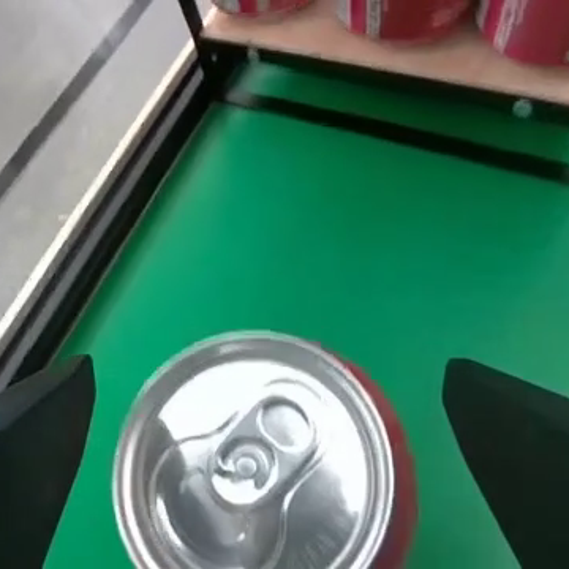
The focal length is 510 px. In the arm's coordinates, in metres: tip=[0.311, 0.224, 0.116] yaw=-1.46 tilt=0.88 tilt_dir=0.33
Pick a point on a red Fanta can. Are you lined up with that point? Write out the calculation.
Red Fanta can: pixel (258, 459)
Going straight down, the gripper lands at: (289, 410)
Gap right in the picture ≈ -0.008 m
Gap up in the picture ≈ -0.011 m
Picture right, in the arm's axes = (cos(yaw), sin(yaw)) = (cos(-1.46), sin(-1.46)) = (0.111, -0.994)
Picture up, in the arm's axes = (-sin(yaw), cos(yaw)) = (0.994, 0.111)
Move = gap right × picture right + gap up × picture up = -0.008 × (0.111, -0.994) + (-0.011) × (0.994, 0.111) = (-0.012, 0.007) m
Target = tip + move = (0.311, 0.224) + (-0.012, 0.007) = (0.299, 0.231) m
Length of the move = √((-0.012)² + 0.007²) = 0.014 m
Lined up (within 0.02 m)? 0.014 < 0.02, so yes
